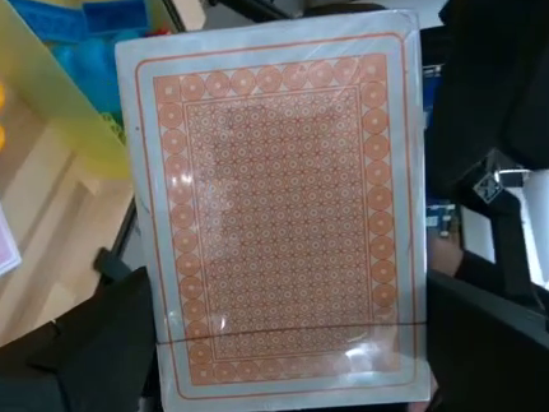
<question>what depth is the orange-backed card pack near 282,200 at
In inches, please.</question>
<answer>3.7 in.</answer>
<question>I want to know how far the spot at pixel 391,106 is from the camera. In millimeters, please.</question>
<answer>90 mm.</answer>
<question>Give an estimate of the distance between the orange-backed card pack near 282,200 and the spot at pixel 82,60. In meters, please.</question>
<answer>0.300 m.</answer>
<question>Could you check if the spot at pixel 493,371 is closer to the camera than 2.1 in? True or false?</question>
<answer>False.</answer>
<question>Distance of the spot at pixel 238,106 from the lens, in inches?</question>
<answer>3.6 in.</answer>
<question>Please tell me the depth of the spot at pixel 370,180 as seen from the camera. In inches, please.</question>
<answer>3.7 in.</answer>
